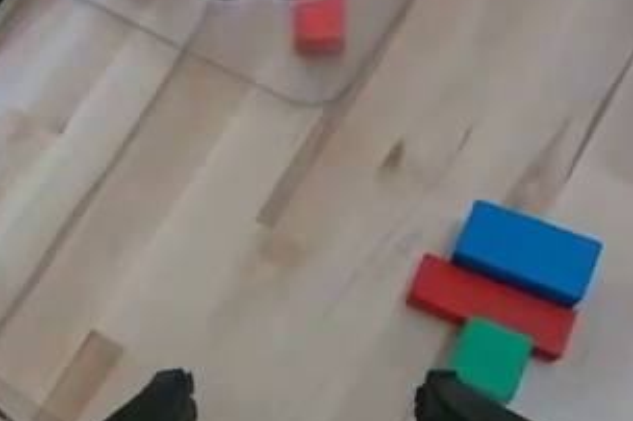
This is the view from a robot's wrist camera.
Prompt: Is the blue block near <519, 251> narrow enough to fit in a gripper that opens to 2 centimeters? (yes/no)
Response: No.

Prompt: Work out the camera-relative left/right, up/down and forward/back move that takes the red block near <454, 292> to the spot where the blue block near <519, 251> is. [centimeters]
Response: 2.6 to the right, 1.9 up, 1.2 back

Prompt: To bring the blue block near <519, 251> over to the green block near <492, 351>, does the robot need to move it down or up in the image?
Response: down

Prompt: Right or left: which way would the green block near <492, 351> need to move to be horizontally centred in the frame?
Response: left

